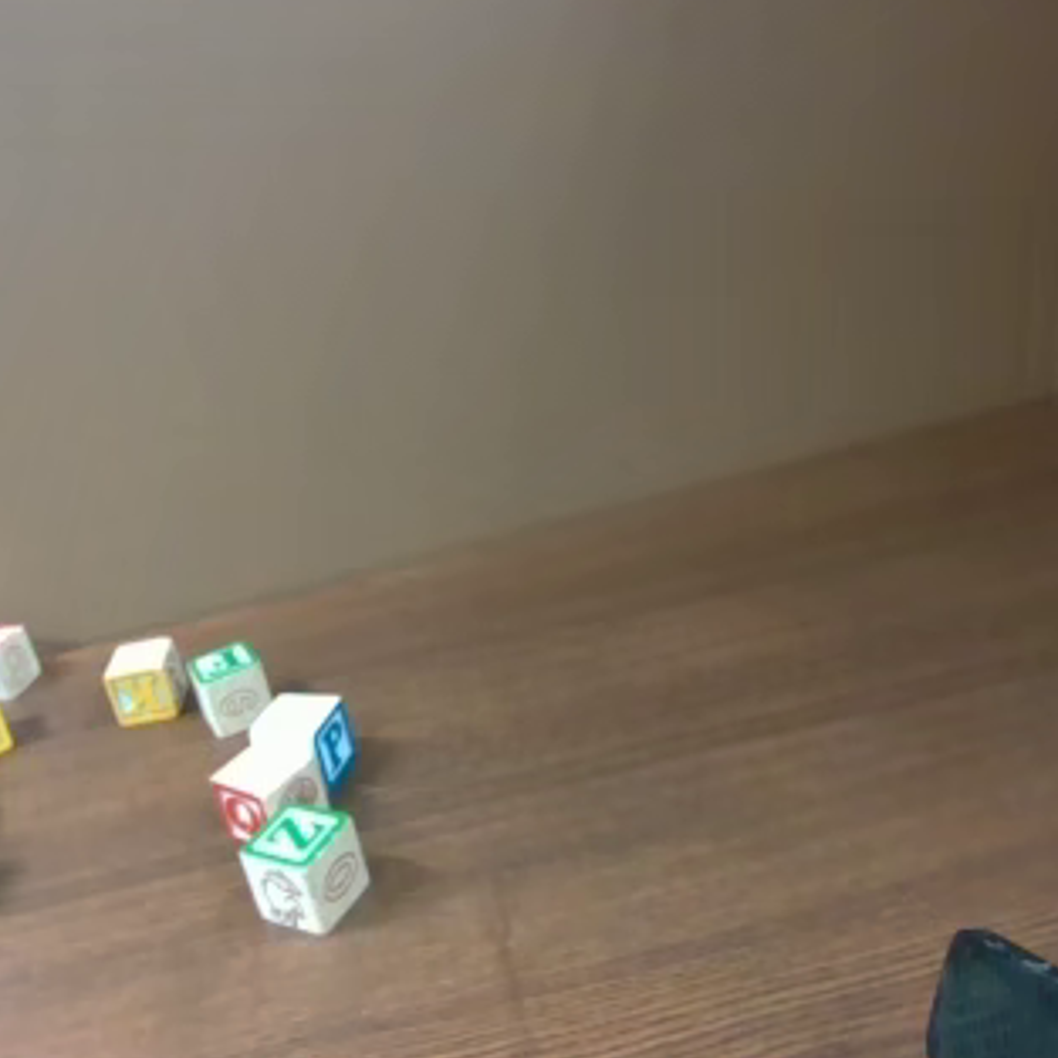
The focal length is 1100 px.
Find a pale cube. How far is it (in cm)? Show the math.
Location: (305, 870)
Endpoints: (264, 917), (349, 821)
Size in the image = √((349 - 264)² + (917 - 821)²) = 128 px
Real size ≈ 4.7 cm
Depth = focal length · real size / size in the image = 1100 · 4.7 / 128 = 40.4 cm
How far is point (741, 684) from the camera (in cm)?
46.4
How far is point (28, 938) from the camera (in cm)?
41.1
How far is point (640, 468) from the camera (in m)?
0.65
